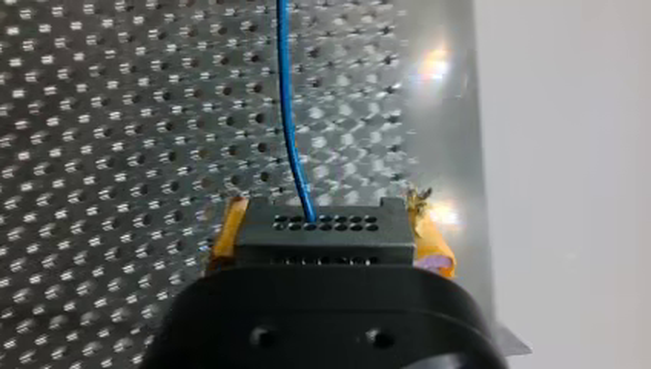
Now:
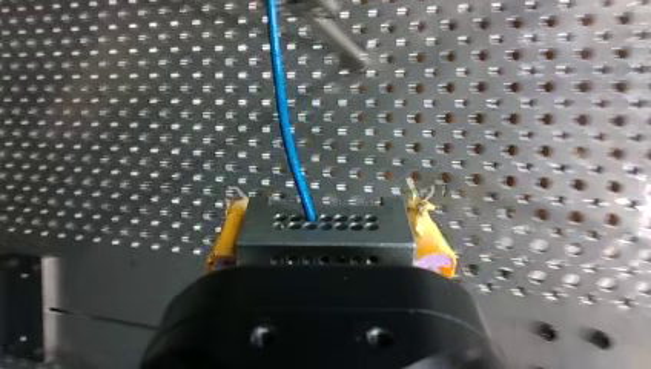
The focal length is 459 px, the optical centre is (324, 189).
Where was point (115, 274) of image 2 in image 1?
out of view
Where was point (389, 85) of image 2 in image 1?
out of view
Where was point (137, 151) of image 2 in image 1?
out of view
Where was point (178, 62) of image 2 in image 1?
out of view
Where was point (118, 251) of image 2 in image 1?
out of view
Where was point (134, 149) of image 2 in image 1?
out of view
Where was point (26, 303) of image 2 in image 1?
out of view
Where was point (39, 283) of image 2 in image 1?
out of view
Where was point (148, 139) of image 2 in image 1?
out of view
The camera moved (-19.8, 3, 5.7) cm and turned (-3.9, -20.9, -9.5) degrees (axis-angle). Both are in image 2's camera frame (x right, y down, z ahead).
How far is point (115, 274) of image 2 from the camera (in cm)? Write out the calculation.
In image 1: out of view, so can't triangulate
Estimated depth: about 40.9 cm
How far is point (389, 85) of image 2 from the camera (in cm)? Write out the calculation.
In image 1: out of view, so can't triangulate
Estimated depth: about 32.4 cm
